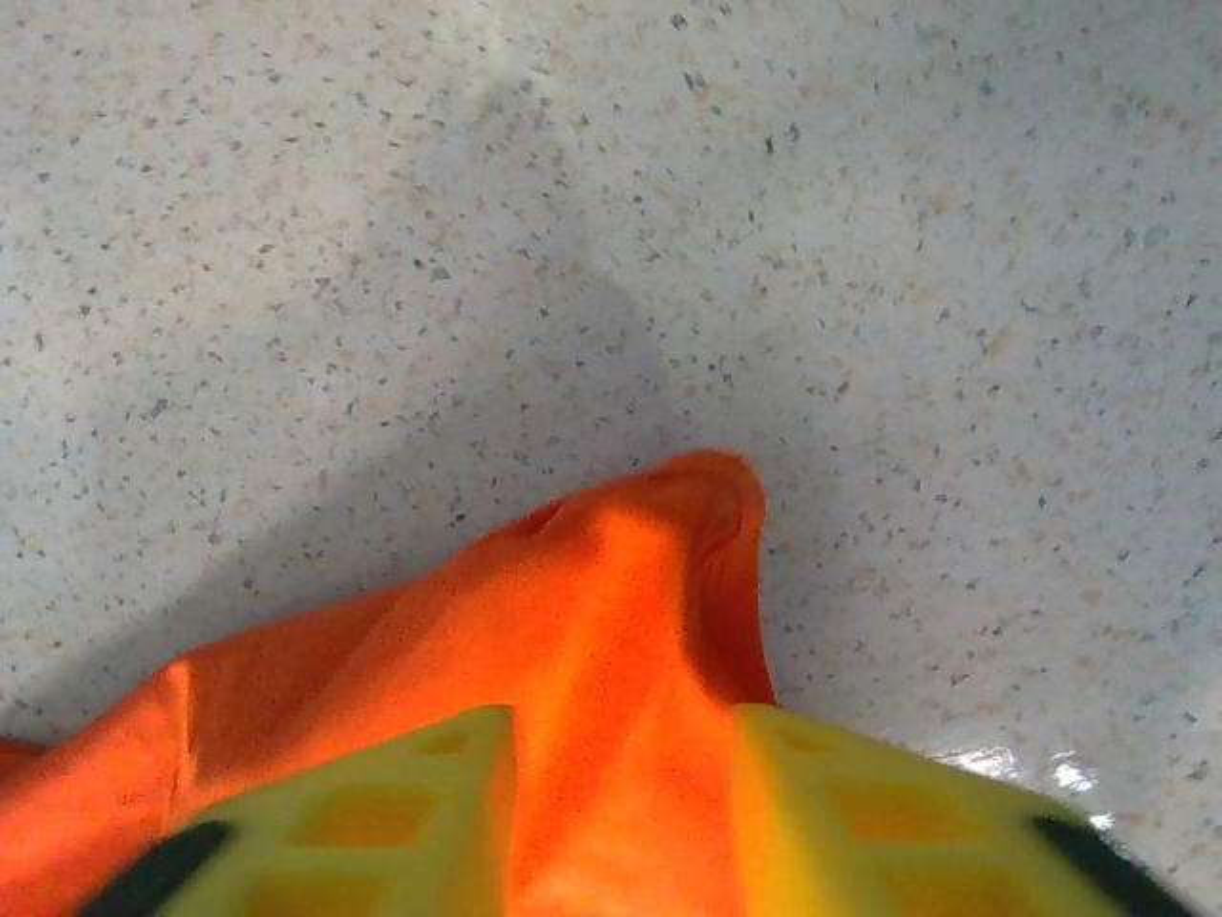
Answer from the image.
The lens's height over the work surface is 20.1 centimeters.
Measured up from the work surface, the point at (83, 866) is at 1.6 centimeters.
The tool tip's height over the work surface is 11.4 centimeters.
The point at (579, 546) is 1.8 centimeters above the work surface.
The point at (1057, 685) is 0.0 centimeters above the work surface.
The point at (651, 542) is 2.2 centimeters above the work surface.
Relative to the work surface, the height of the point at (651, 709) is 1.7 centimeters.
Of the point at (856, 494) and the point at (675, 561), the point at (675, 561) is higher.
